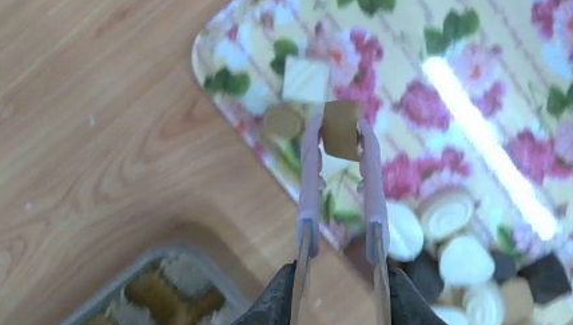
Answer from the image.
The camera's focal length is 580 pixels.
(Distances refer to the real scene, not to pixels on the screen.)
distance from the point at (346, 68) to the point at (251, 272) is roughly 0.135 meters
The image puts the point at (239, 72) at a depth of 0.345 meters.
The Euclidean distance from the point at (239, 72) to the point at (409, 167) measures 0.115 meters.
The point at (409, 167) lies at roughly 0.347 meters from the camera.
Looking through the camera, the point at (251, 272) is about 0.357 meters away.
